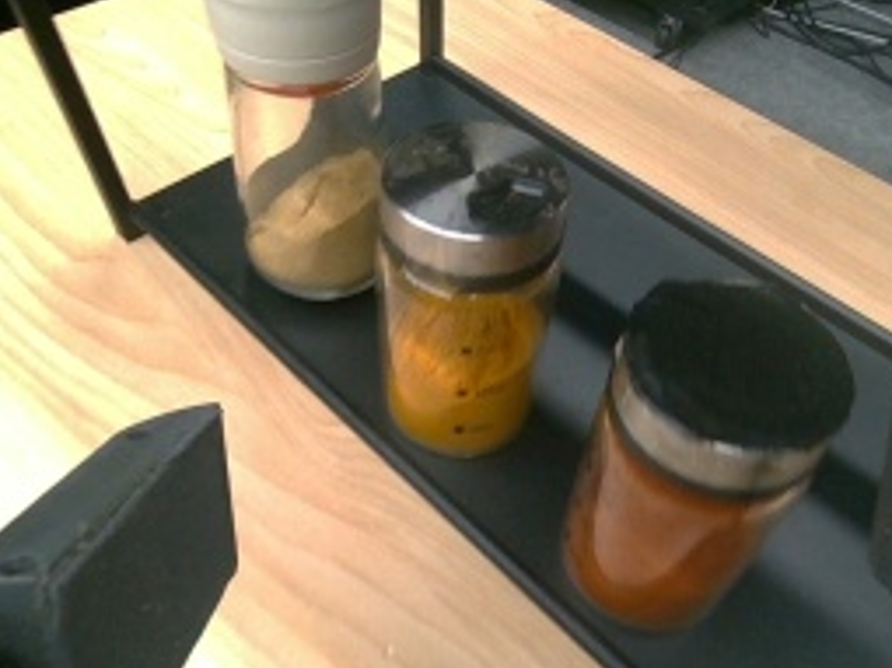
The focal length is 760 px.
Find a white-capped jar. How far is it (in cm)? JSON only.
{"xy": [302, 124], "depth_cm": 28.4}
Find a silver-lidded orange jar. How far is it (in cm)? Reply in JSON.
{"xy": [463, 299], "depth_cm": 23.7}
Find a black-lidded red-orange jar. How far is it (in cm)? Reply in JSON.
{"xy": [697, 473], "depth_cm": 19.0}
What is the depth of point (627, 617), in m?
0.260
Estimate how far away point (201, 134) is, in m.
0.439
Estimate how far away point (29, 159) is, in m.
0.419
